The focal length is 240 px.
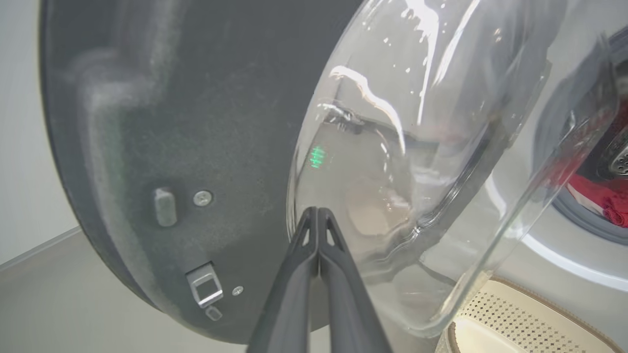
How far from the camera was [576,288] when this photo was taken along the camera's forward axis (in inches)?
15.89

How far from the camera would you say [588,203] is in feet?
1.187

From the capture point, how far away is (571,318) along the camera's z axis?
1.351ft

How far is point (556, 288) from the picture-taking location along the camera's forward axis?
41.8cm

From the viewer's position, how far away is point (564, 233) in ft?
1.275
